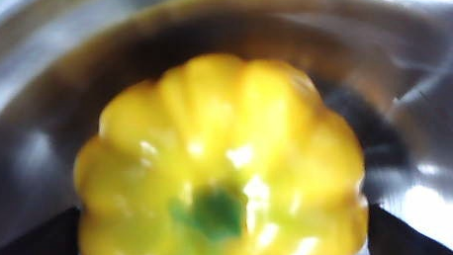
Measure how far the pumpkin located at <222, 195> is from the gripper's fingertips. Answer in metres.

0.030 metres

